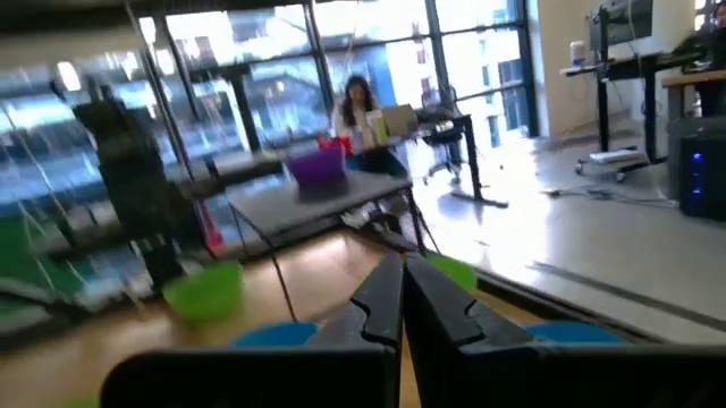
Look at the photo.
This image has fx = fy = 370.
(1) Can you tell how far the surface at (7, 294) is from the camera in m? Digits only.
Solution: 0.58
(2) From where this photo was taken, how far away is the surface at (587, 255) in m? Digits only.
Solution: 2.23
(3) If I'm looking through this camera, how far away is the surface at (608, 193) in m? Digits only.
Solution: 3.07
(4) Which is further off, the surface at (624, 303) or the surface at (458, 178)?
Solution: surface at (458, 178)
(5) Nearer to camera: the surface at (668, 103), or the surface at (275, 35)?
Solution: surface at (668, 103)
(6) For the log: distance between the surface at (275, 35) and the surface at (624, 303) in m? Digits only.
Solution: 3.41
(7) Any idea how far the surface at (668, 103) is from the surface at (587, 255) in m? Digits only.
Solution: 1.35
